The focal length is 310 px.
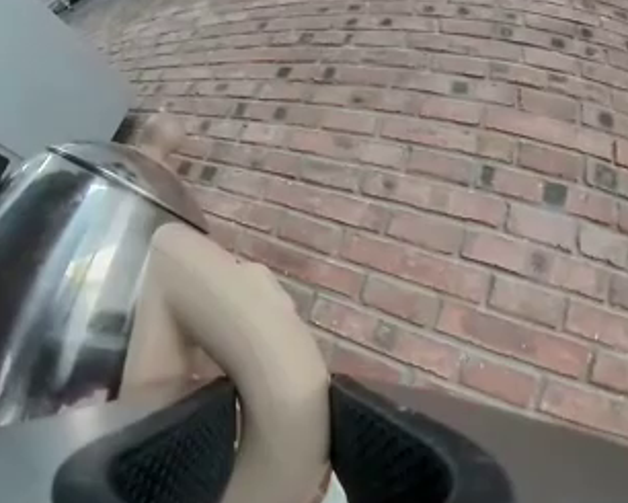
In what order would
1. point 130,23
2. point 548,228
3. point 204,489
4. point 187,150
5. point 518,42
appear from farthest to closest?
1. point 130,23
2. point 187,150
3. point 518,42
4. point 548,228
5. point 204,489

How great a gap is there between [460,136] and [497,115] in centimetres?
8.2

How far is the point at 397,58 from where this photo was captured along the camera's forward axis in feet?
1.876

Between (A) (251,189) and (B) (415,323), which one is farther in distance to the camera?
(A) (251,189)

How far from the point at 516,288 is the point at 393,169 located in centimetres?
27.2

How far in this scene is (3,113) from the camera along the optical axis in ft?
1.397

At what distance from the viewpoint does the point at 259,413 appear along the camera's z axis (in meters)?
0.097

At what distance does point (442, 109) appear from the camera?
51.6 centimetres

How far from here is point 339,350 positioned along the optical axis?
472 mm

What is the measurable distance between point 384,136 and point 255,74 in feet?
1.244

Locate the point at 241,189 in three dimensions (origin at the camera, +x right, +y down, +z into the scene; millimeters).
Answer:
(-146, -124, 602)

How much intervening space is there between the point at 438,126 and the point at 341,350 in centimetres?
41.6

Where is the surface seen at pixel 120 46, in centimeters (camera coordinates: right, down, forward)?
(-81.5, -87.4, 100.4)

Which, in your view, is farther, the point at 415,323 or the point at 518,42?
the point at 518,42

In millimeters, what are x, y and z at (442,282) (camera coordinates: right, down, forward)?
(192, 47, 452)

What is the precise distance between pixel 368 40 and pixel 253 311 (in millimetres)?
722

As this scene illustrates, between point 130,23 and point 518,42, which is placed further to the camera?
point 130,23

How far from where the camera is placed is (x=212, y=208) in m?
0.612

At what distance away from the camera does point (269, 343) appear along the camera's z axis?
3.88 inches

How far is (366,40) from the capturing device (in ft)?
1.994

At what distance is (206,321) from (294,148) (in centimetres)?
54.0

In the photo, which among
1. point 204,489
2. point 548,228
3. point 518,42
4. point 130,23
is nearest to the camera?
point 204,489

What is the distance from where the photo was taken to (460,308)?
1.428 ft
